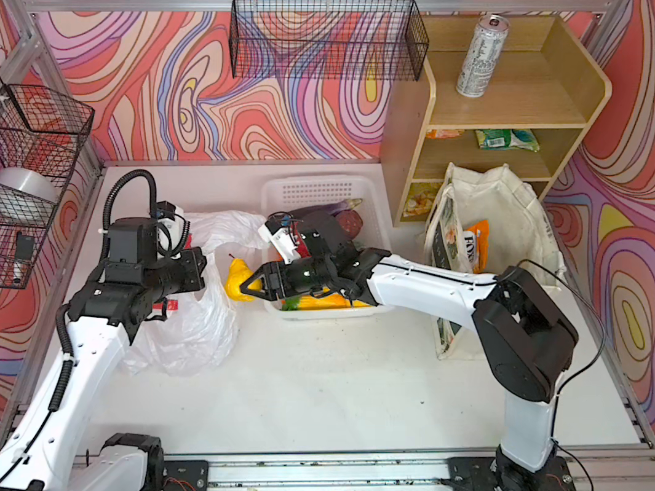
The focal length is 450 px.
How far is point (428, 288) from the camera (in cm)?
58.3
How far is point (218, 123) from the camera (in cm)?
118.9
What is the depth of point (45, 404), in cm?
44.5
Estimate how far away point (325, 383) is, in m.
0.861
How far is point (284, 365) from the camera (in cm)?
88.1
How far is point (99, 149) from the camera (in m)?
1.232
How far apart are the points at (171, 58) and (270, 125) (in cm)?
30.0
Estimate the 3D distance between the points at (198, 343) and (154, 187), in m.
0.277
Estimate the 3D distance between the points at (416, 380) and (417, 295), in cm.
35.1
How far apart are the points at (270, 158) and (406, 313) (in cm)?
57.1
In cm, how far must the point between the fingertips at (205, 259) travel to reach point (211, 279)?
4.2
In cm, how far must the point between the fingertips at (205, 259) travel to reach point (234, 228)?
8.1
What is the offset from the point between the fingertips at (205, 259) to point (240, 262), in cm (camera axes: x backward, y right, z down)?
-6.0, 5.6, 1.3
